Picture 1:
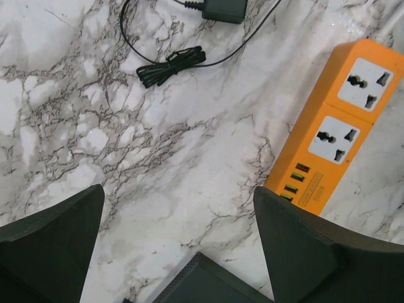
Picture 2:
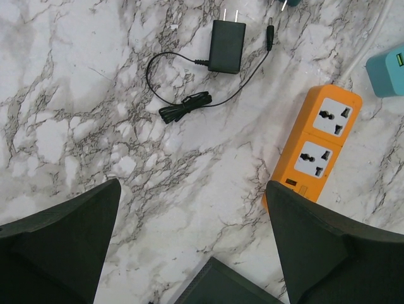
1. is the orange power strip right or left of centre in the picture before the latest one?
right
